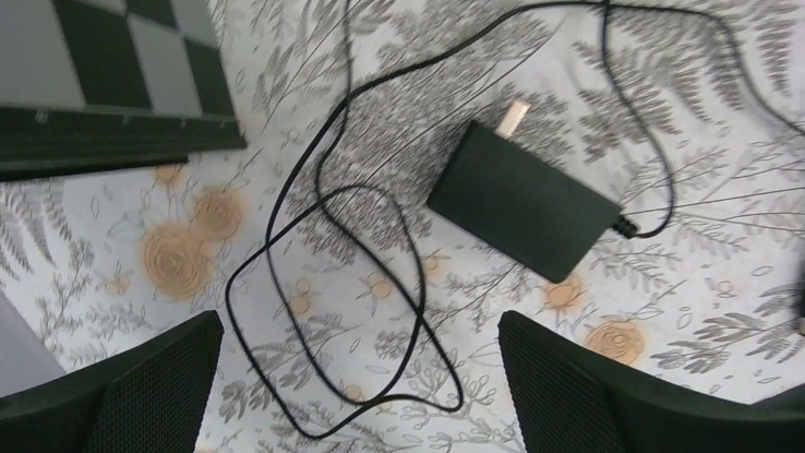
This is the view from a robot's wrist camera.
### How much more forward travel do the fingers need to be level with the small black adapter block near [521, 198]? In inches, please. Digits only.
2.5

### What's the horizontal offset of the small black adapter block near [521, 198] from the tool tip in this view? In inches, please.
right 2.6

